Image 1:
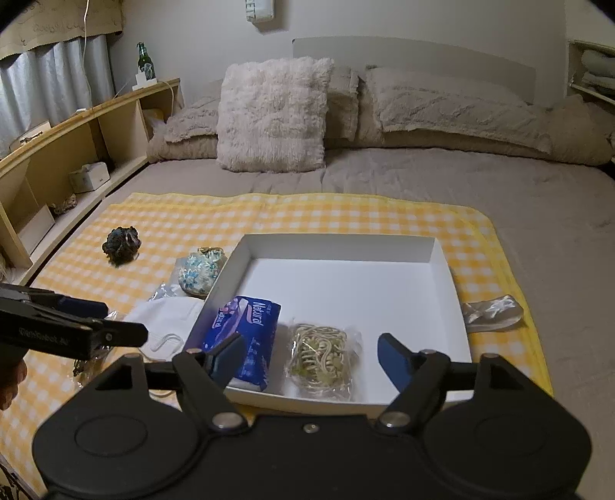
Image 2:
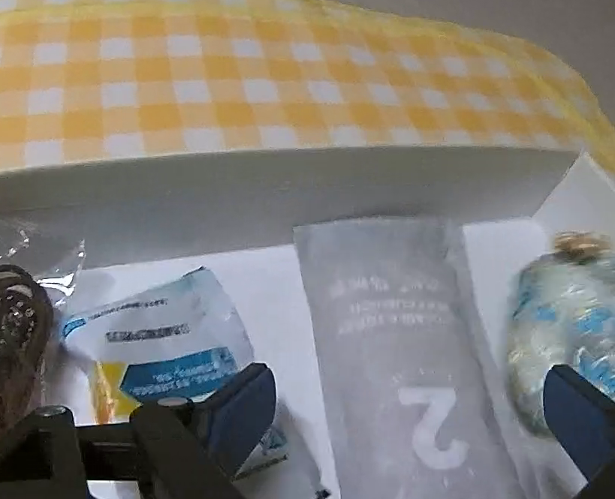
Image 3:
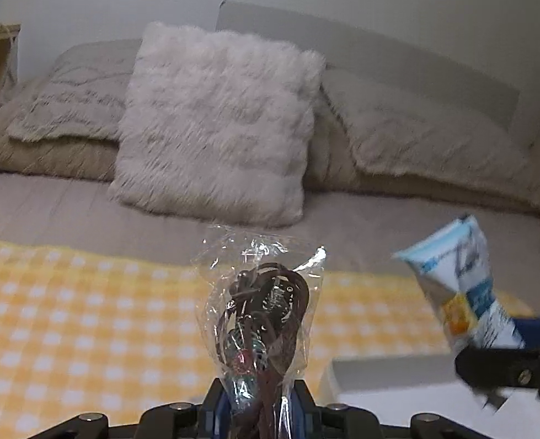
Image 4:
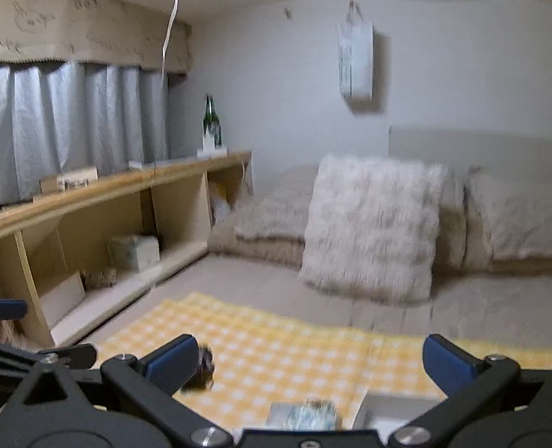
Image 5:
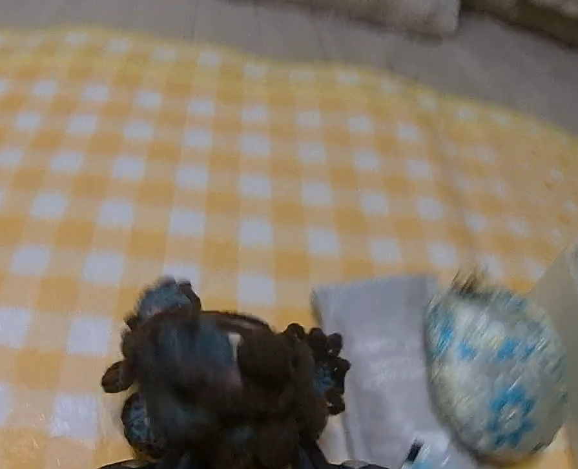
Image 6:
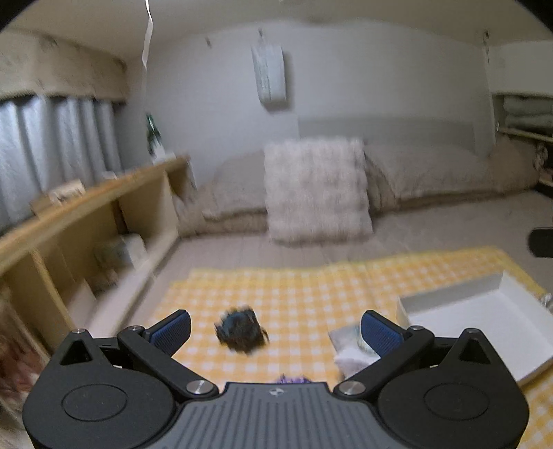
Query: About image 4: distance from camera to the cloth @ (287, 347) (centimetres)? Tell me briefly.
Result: About 66.0 cm from the camera.
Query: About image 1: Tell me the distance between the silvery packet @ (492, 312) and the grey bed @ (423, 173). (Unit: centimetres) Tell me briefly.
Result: Best guess: 50.2 cm.
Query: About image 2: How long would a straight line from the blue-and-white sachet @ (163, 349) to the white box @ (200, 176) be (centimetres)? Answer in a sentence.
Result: I'd say 6.1 cm.
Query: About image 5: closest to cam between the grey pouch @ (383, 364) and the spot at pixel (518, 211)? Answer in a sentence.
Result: The grey pouch @ (383, 364) is nearer.
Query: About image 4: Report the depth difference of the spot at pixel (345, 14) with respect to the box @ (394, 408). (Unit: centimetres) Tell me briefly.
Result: Just about 71.8 cm.
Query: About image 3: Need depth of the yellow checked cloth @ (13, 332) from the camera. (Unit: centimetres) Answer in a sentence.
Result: I'd estimate 38.4 cm.
